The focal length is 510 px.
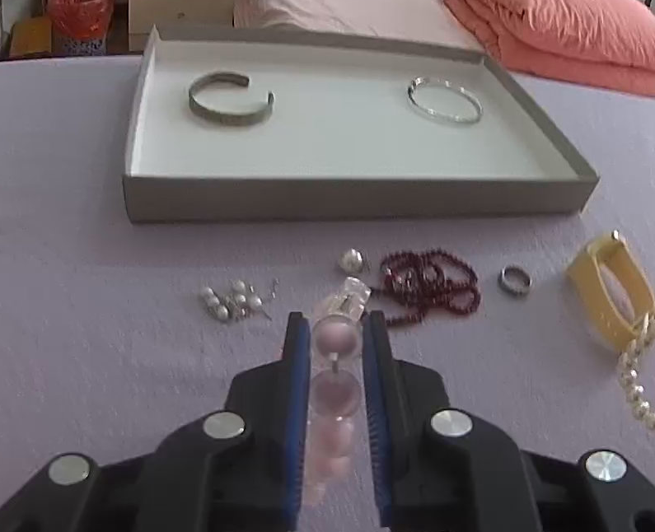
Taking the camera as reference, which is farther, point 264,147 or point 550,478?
point 264,147

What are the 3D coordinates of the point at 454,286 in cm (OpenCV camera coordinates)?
(7.2, 1.2, 28.1)

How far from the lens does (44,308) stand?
9.03 inches

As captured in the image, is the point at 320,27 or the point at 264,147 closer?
the point at 264,147

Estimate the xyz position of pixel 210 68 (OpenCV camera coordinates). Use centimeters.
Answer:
(-10.0, -16.4, 39.6)

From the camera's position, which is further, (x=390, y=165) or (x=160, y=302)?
(x=390, y=165)

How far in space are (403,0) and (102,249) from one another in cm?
151.3

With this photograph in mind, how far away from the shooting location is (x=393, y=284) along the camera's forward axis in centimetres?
27.8

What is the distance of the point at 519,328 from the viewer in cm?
27.6

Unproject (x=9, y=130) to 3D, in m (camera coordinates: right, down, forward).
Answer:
(-0.236, -0.093, 0.310)

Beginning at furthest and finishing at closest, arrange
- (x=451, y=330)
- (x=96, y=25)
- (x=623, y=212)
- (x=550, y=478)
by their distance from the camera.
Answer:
(x=96, y=25), (x=623, y=212), (x=451, y=330), (x=550, y=478)

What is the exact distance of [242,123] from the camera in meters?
0.351

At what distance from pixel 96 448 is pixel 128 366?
0.043 meters

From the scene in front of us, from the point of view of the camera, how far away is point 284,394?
0.304ft

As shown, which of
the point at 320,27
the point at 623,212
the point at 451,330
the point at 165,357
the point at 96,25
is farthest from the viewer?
the point at 96,25

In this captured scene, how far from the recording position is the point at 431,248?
0.307m

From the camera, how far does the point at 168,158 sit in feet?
1.042

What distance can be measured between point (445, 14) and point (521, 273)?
144.2 cm

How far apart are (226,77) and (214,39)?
0.157ft

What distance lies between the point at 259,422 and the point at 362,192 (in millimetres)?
220

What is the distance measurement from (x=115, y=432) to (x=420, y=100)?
0.360 meters

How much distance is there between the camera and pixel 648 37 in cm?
121.4

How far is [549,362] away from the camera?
26.2 centimetres
